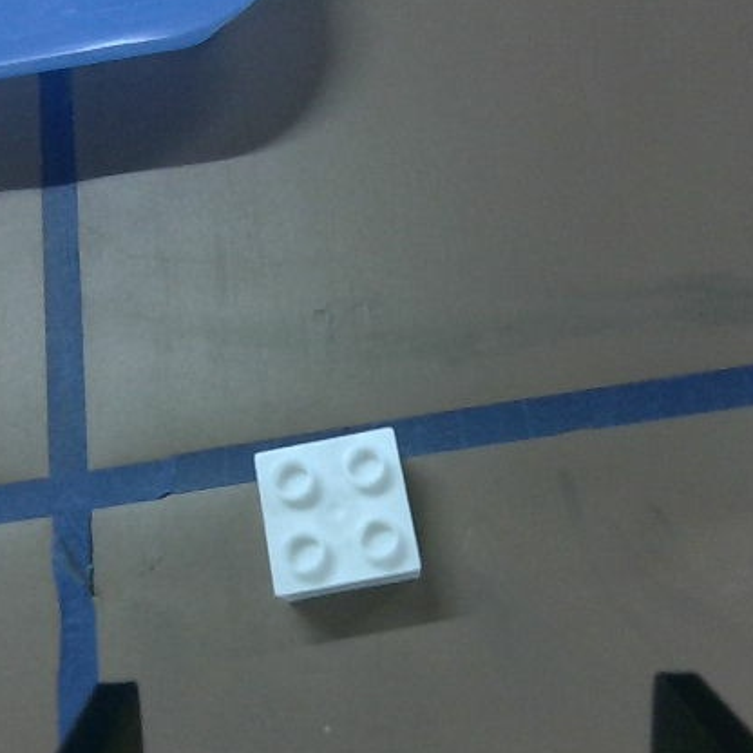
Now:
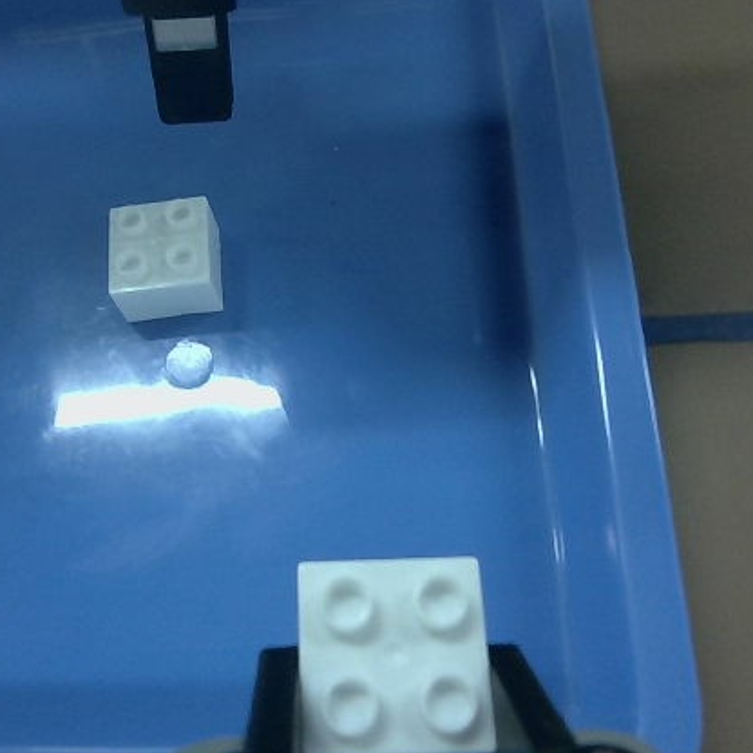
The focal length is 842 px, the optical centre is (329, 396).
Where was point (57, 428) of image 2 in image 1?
out of view
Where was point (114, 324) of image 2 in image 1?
out of view
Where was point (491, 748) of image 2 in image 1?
on the gripper
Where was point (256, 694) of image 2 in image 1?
on the gripper
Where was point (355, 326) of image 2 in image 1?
out of view
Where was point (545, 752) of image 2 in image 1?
on the gripper
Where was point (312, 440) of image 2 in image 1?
out of view
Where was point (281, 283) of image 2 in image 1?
out of view
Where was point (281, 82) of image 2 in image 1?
out of view
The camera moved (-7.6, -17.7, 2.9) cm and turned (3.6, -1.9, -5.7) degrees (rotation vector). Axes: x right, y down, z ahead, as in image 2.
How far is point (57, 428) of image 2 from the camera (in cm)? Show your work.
Match in image 1: out of view, so can't triangulate
Depth by eye ≈ 26.8 cm
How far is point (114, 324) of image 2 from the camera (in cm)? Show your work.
Match in image 1: out of view, so can't triangulate
Depth by eye ≈ 28.0 cm
